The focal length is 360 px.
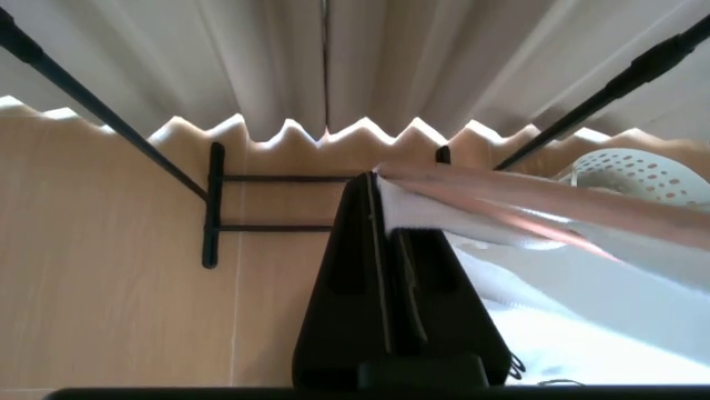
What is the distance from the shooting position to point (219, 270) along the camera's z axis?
3.686 ft

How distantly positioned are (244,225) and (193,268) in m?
0.204

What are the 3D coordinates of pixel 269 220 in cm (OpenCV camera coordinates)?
(-26.6, 6.3, 116.5)

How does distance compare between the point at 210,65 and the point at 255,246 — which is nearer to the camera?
the point at 210,65

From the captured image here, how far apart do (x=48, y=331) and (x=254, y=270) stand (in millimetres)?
615

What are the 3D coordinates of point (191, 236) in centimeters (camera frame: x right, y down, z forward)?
(-51.0, 11.2, 114.6)

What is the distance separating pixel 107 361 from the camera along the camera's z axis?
1.038 metres

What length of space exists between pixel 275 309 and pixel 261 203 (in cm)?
33.7

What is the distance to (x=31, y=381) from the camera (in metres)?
1.011

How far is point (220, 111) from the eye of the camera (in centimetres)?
108.4

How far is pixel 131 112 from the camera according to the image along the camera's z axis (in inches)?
41.36

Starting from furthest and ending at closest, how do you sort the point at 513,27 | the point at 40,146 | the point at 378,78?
the point at 40,146
the point at 378,78
the point at 513,27

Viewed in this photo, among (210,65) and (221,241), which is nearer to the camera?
(210,65)

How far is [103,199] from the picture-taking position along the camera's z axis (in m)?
1.163

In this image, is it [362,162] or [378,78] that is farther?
[362,162]

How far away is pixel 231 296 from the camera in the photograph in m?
1.106

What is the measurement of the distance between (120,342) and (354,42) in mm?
1062

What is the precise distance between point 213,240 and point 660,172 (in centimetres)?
127.8

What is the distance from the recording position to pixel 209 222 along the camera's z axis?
1.132 metres

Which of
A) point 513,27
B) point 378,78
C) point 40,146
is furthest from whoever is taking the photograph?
point 40,146

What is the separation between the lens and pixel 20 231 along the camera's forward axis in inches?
44.34

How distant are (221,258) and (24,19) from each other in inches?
28.48

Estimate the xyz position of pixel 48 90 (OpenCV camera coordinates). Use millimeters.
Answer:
(-863, -314, 1019)
